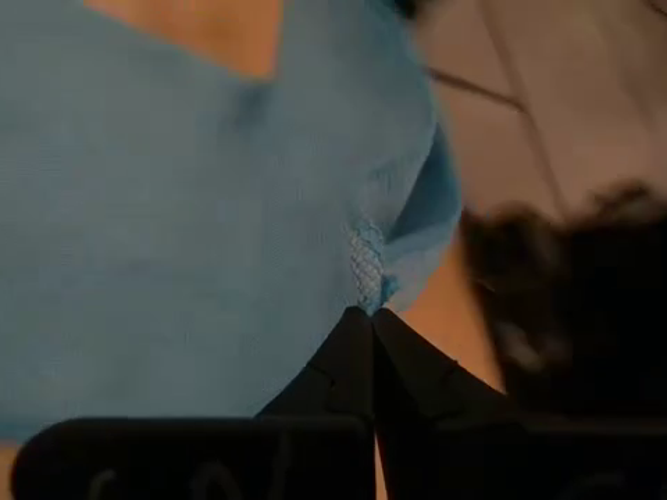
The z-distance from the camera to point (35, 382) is 158 mm.
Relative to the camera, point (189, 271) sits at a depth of 203 mm.
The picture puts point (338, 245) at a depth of 249 mm.
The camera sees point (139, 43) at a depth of 232 mm.
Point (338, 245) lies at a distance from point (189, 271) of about 83 mm.
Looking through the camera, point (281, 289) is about 223 mm away.
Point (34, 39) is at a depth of 202 mm.
